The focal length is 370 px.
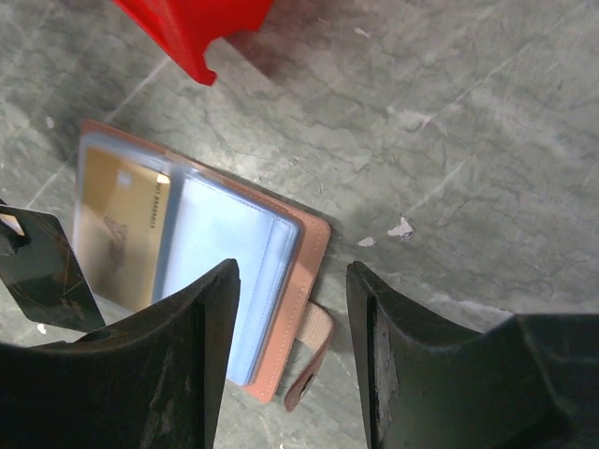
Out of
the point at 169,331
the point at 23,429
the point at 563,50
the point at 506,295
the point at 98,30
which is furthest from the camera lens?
the point at 98,30

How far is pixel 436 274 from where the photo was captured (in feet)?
0.486

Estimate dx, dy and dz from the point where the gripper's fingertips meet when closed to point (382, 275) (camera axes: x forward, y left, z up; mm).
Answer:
(8, -36, -6)

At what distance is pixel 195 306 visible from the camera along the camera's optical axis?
97 mm

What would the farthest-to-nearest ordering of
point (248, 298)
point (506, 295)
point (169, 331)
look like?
1. point (248, 298)
2. point (506, 295)
3. point (169, 331)

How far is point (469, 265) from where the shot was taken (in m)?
0.142

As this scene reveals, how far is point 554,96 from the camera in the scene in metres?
0.121

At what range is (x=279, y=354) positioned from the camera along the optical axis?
0.591 feet

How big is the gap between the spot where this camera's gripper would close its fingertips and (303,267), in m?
0.018

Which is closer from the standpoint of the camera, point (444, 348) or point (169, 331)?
point (444, 348)

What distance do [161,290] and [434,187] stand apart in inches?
5.87

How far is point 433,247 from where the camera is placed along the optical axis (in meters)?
0.146

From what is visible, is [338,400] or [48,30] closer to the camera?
[338,400]

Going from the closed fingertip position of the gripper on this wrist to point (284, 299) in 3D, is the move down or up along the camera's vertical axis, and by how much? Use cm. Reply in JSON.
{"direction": "down", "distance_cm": 2.0}

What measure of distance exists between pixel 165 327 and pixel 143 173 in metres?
0.127

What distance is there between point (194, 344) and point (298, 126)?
0.342 feet

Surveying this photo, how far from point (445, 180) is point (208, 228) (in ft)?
0.357

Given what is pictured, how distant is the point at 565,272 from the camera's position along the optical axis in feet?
0.423

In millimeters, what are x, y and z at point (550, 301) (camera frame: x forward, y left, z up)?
(132, -89, -29)

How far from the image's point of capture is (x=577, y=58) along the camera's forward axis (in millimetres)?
116

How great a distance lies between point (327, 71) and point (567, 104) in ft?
0.285

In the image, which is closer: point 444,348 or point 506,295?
point 444,348

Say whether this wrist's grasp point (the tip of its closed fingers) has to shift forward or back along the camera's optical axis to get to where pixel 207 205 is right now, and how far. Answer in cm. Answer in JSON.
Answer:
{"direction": "forward", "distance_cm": 2.6}

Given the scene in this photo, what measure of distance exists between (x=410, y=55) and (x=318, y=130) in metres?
0.046

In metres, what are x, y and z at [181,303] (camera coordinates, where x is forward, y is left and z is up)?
(0.097, 0.033, -0.022)

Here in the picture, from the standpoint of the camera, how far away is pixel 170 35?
12.4cm

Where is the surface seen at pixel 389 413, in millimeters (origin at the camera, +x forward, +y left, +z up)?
(73, -17, -38)
